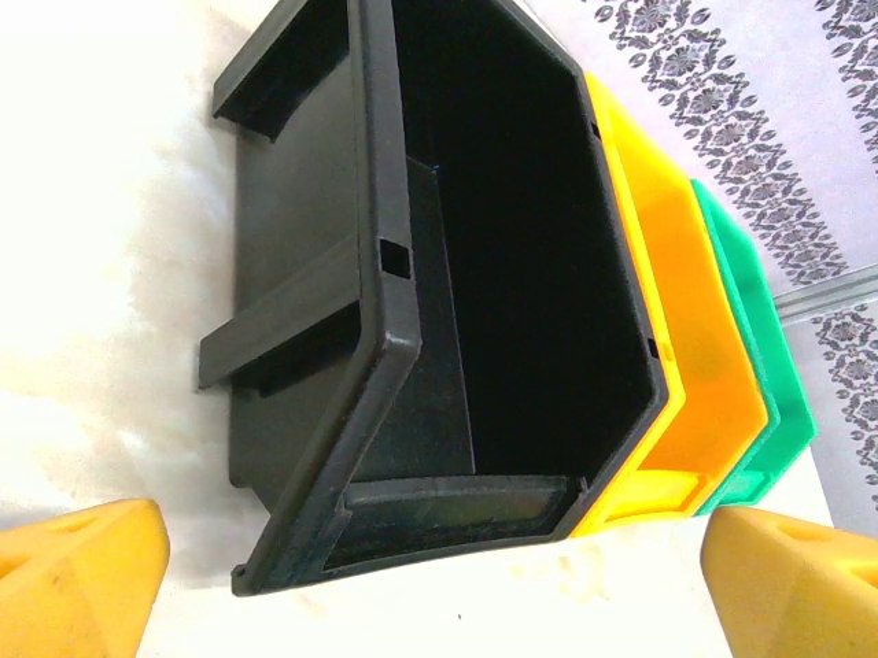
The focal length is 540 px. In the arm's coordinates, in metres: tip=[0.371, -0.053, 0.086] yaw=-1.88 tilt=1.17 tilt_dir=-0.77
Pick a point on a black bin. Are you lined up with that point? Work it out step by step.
Black bin: at (434, 362)
Where the gripper would land if lowered straight down: (322, 548)
Offset right in the picture ≈ 0.066 m
Offset up in the picture ≈ 0.079 m
Picture right, in the arm's axes = (cos(yaw), sin(yaw)) = (cos(-1.88), sin(-1.88)) = (-0.304, -0.953)
Picture up, in the arm's axes = (-sin(yaw), cos(yaw)) = (0.953, -0.304)
Move = offset right × picture right + offset up × picture up = 0.066 × (-0.304, -0.953) + 0.079 × (0.953, -0.304) = (0.055, -0.087) m
Goal = tip + move = (0.371, -0.053) + (0.055, -0.087) = (0.426, -0.140) m
Distance to move = √(0.055² + (-0.087)²) = 0.103 m
Lined up (within 0.02 m)? 0.103 ≥ 0.02, so no
